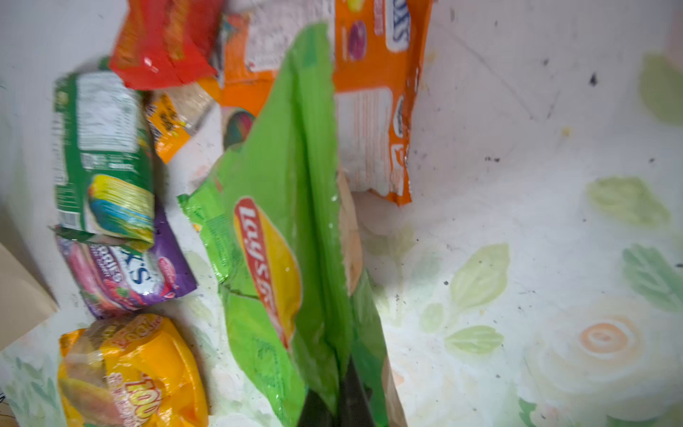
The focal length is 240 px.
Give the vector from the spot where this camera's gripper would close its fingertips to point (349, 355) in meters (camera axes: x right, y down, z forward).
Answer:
(0.006, -0.013, -0.020)

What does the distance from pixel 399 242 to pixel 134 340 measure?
0.274 metres

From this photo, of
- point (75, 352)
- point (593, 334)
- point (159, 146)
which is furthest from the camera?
point (75, 352)

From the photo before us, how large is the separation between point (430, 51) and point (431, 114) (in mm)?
36

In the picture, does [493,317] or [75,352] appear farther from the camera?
[75,352]

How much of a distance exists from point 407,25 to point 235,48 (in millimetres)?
110

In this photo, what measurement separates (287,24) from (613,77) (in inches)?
7.27

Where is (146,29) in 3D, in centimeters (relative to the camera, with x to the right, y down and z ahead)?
(-12.8, -12.5, 16.3)

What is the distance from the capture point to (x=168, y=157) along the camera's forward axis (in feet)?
0.665

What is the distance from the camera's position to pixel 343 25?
5.46 inches

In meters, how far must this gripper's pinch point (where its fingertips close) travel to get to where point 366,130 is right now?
0.112

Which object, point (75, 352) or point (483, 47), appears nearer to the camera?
point (483, 47)

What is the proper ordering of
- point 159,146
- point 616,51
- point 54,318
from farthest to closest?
point 54,318, point 159,146, point 616,51

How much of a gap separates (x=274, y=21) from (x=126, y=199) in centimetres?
17.9

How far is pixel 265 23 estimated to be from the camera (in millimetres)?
152

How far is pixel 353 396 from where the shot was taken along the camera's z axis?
0.220 feet

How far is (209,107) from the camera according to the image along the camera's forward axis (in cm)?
20.7

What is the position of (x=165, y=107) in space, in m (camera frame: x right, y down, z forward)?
(-0.139, -0.091, 0.197)

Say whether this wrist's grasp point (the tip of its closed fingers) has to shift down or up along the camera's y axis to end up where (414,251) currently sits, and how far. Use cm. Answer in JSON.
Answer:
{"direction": "up", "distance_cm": 3.3}

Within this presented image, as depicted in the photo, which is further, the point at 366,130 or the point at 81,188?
the point at 81,188

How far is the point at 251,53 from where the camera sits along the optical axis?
0.154 m

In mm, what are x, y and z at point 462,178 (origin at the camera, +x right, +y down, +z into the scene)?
(86, -30, 161)

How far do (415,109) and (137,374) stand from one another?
33.3 centimetres

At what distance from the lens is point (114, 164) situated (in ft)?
0.654

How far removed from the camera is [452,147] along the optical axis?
0.522 feet

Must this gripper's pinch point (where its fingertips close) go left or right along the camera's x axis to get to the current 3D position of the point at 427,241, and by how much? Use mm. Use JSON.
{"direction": "right", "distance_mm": 69}

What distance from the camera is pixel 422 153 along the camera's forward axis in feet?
0.542
